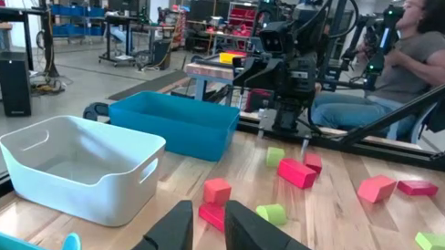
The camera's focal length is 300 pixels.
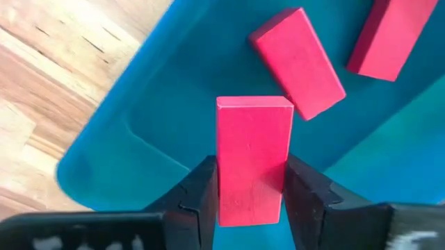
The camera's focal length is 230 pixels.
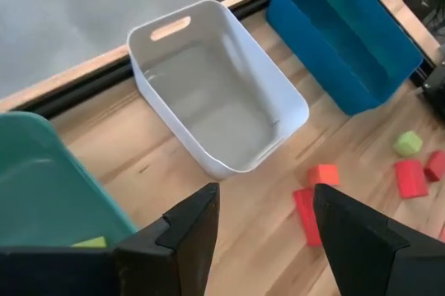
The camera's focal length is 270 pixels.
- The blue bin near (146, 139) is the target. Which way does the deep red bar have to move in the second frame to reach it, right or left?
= left
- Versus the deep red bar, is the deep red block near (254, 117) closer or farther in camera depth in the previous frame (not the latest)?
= closer
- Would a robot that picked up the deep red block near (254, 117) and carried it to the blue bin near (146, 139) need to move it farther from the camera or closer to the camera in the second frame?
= farther
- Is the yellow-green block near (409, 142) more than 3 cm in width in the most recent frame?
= yes
